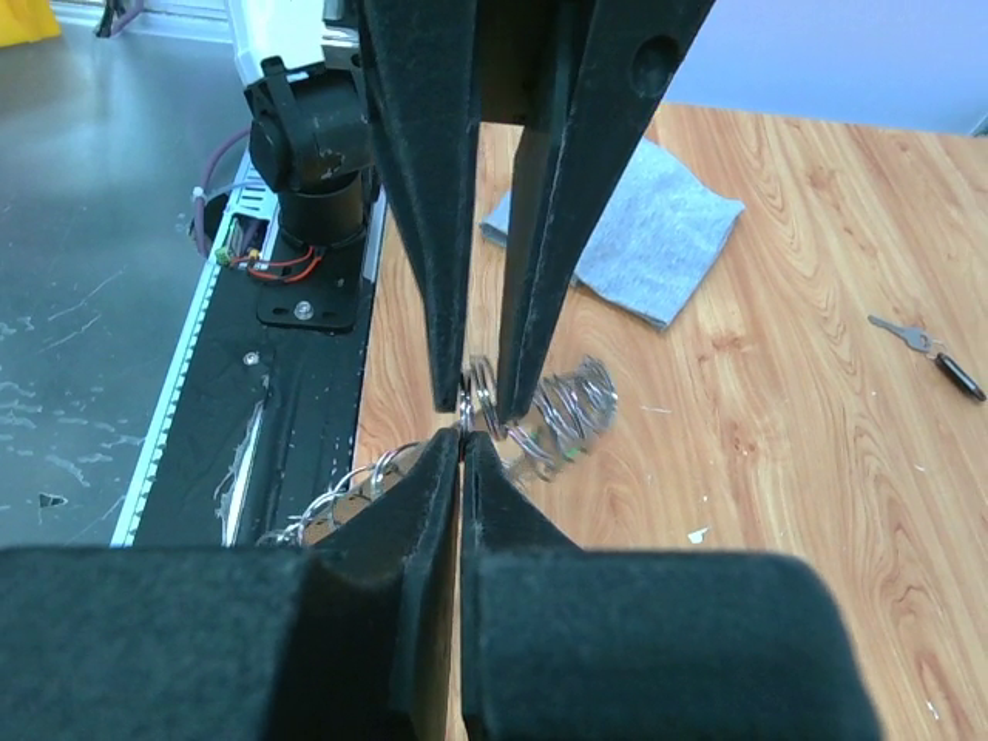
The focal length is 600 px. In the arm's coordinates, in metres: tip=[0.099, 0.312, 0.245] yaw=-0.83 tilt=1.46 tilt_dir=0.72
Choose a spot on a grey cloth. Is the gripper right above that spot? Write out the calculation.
Grey cloth: pixel (659, 235)
Spot straight below the gripper: (415, 625)
Gap right in the picture ≈ 0.183 m
Gap up in the picture ≈ 0.307 m
Picture right, in the arm's axes = (cos(yaw), sin(yaw)) = (cos(-0.83), sin(-0.83)) = (0.675, -0.738)
Picture up, in the arm's axes = (-sin(yaw), cos(yaw)) = (0.738, 0.675)
Move = gap right × picture right + gap up × picture up = 0.183 × (0.675, -0.738) + 0.307 × (0.738, 0.675) = (0.350, 0.072) m
Target = tip + move = (0.099, 0.312) + (0.350, 0.072) = (0.449, 0.384) m
Distance to move = √(0.350² + 0.072²) = 0.357 m
Lined up (within 0.02 m)? 0.357 ≥ 0.02, so no
